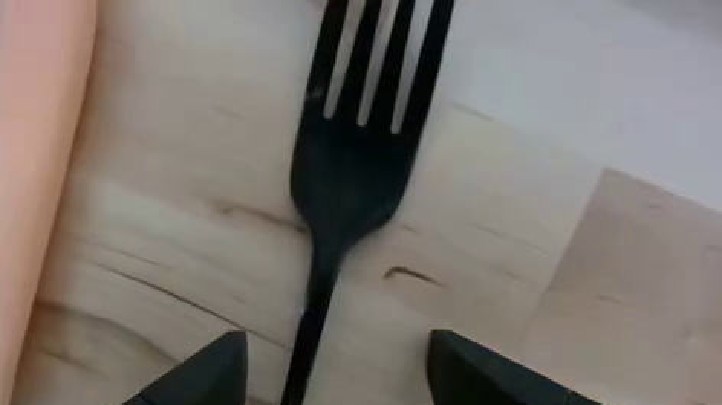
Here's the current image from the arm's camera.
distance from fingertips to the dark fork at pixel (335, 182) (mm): 38
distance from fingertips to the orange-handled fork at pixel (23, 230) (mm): 75
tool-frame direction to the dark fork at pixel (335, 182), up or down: up
